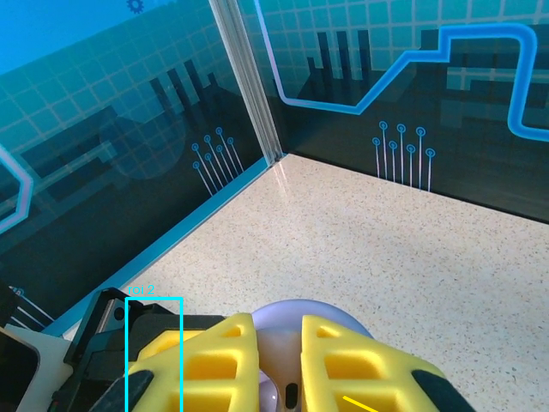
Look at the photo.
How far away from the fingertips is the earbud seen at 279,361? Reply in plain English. Distance from the fingertips to the earbud seen at 279,361: 0.8 cm.
